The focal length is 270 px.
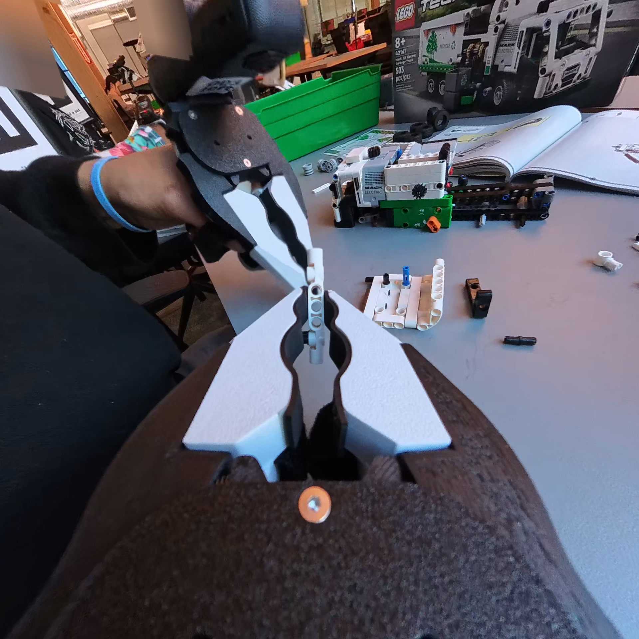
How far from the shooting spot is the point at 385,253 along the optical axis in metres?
0.273

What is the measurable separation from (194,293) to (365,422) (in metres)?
1.529

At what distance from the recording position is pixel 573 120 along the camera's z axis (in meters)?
0.348

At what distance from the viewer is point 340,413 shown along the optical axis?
71mm

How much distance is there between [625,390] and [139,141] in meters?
1.283

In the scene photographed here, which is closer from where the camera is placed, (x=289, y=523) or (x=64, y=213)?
(x=289, y=523)

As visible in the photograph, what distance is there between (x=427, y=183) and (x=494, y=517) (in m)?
0.269

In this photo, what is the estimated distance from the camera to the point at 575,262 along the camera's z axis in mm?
206

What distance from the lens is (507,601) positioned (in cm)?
3.9

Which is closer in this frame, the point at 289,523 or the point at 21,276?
the point at 289,523

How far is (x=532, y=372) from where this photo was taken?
0.515 ft

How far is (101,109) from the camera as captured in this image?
302.0 cm

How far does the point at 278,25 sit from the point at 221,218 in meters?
0.103

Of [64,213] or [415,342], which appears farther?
[64,213]

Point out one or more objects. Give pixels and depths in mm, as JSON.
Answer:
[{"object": "black pin", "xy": [520, 340], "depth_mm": 167}, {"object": "black bracket", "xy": [479, 297], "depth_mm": 178}, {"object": "part-built truck", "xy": [390, 186], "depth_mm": 269}, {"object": "table ahead", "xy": [413, 386], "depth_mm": 79}, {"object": "white connector", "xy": [606, 264], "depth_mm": 193}]

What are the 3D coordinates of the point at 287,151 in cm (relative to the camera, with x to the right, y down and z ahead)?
(-6.9, -35.5, 56.7)

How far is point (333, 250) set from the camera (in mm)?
299

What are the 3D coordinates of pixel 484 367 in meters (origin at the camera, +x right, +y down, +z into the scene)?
(0.102, 0.030, 0.166)
